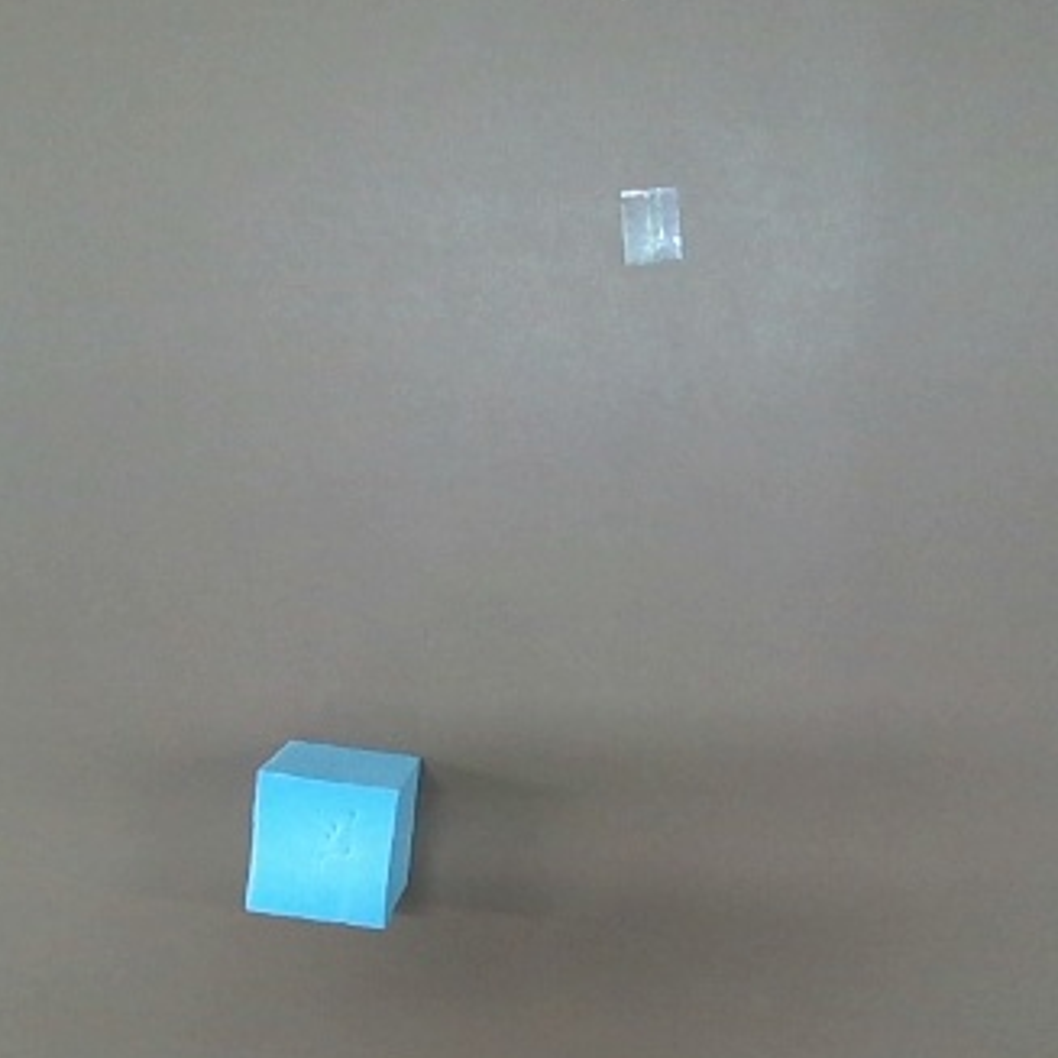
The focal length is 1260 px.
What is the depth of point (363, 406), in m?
0.539
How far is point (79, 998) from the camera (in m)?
0.590
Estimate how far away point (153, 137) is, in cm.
52.4
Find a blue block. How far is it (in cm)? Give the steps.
Pixel: (331, 846)
Edge pixels: (255, 825), (409, 842)
Size in the image = sqrt((409 - 255)**2 + (842 - 825)**2) = 155 px
Physical size ~ 6.3 cm
Distance from the camera = focal length * physical size / size in the image = 1260 * 6.3 / 155 = 51.2 cm
